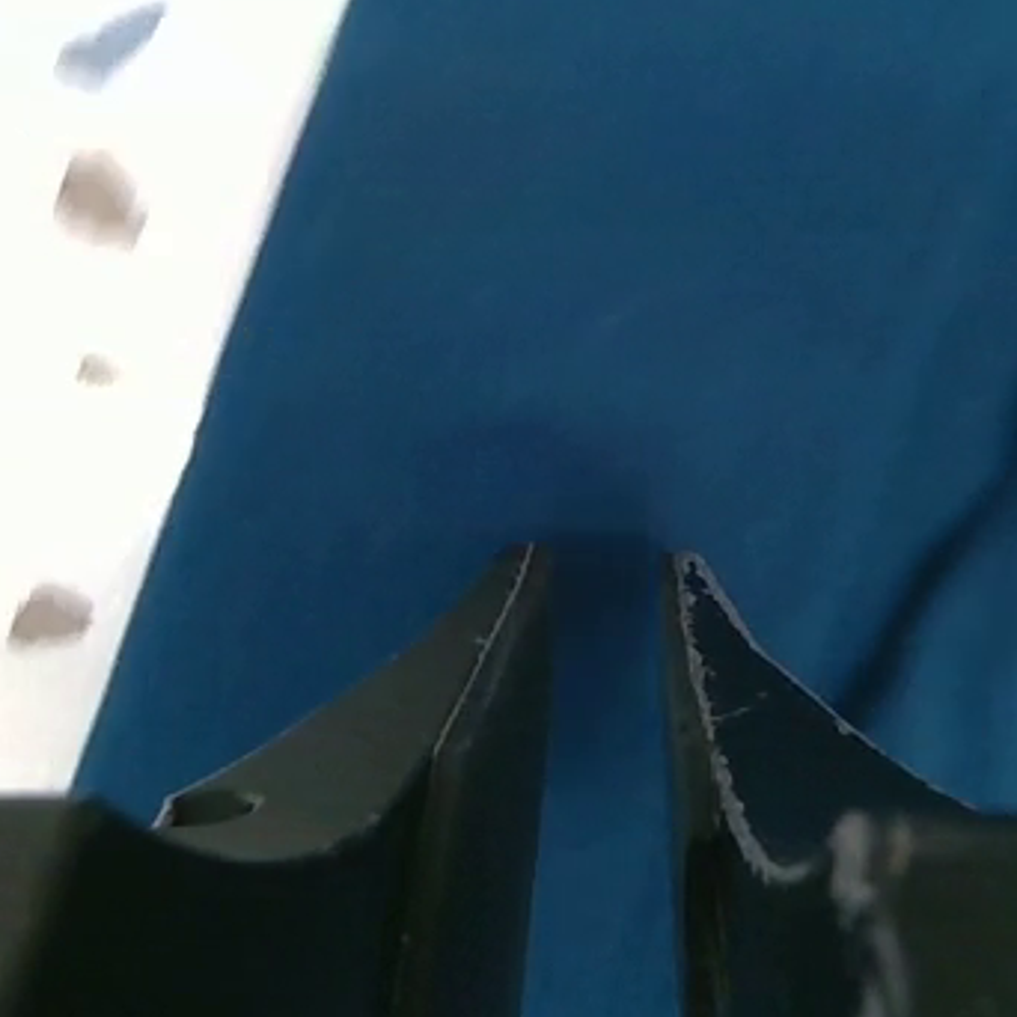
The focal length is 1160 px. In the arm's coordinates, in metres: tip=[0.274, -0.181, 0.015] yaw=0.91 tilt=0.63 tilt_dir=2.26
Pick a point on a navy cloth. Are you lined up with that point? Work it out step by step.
Navy cloth: at (956, 150)
Spot straight below the gripper: (590, 534)
Offset right in the picture: about 0.053 m
Offset up in the picture: about 0.053 m
Picture right, in the arm's axes = (cos(yaw), sin(yaw)) = (cos(0.91), sin(0.91)) = (0.614, 0.790)
Picture up, in the arm's axes = (-sin(yaw), cos(yaw)) = (-0.790, 0.614)
Move = offset right * picture right + offset up * picture up = 0.053 * (0.614, 0.790) + 0.053 * (-0.790, 0.614) = (-0.009, 0.074) m
Goal = tip + move = (0.274, -0.181) + (-0.009, 0.074) = (0.265, -0.107) m
Distance to move = sqrt((-0.009)^2 + 0.074^2) = 0.075 m
Lined up (within 0.02 m)? 0.075 >= 0.02, so no
